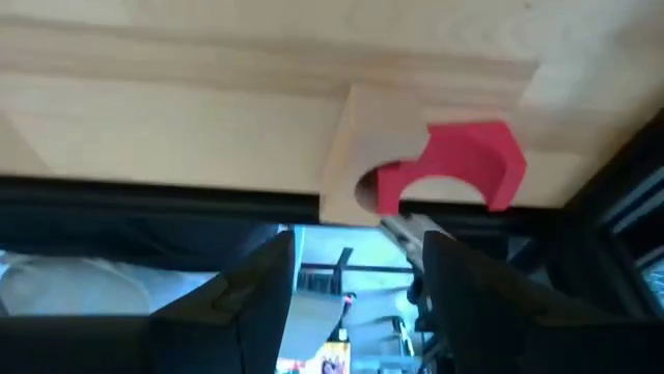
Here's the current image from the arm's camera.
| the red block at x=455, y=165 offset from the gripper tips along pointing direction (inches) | 1.9 |
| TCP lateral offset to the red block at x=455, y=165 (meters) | right 0.044 |
